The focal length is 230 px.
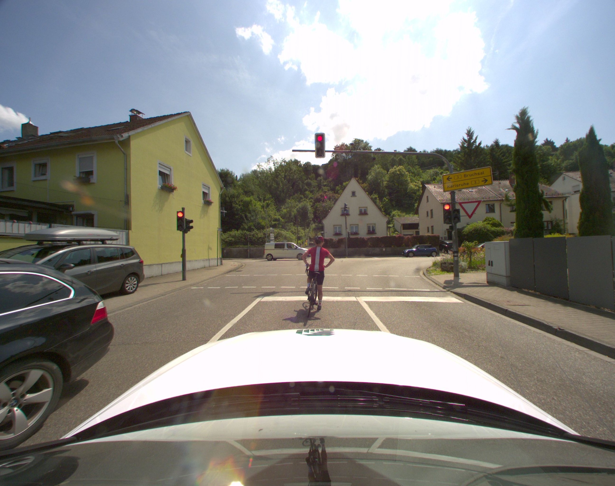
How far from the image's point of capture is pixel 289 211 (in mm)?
54490

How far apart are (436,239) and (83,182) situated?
3187 cm

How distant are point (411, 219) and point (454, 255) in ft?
137

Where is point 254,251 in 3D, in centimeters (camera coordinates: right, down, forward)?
(-807, 142, 3226)

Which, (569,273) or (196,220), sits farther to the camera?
(196,220)

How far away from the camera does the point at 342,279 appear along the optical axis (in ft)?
31.6

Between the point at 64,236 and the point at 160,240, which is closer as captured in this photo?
the point at 64,236

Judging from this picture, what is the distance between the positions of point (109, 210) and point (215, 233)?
24.0 feet

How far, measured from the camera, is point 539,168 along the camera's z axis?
7.78 m

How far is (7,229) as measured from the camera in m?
6.28

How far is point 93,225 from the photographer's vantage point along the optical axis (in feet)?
34.0

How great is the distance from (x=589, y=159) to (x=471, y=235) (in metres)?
24.6

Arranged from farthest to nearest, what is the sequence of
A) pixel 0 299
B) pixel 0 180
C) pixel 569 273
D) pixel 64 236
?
1. pixel 0 180
2. pixel 64 236
3. pixel 569 273
4. pixel 0 299

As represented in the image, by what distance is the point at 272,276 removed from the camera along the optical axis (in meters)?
11.2

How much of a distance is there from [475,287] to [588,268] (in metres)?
2.67

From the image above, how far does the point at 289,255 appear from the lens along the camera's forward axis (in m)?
23.6

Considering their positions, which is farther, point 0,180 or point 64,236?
point 0,180

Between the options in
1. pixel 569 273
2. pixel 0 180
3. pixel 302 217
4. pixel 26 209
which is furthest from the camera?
pixel 302 217

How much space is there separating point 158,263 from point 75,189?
4844mm

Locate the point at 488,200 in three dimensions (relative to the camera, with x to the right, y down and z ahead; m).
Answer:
(25.79, -5.85, 33.51)

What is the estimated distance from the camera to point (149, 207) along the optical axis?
11090 mm

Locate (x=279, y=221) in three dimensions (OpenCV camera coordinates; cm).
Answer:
(-641, -406, 4592)

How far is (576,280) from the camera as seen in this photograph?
4999 millimetres
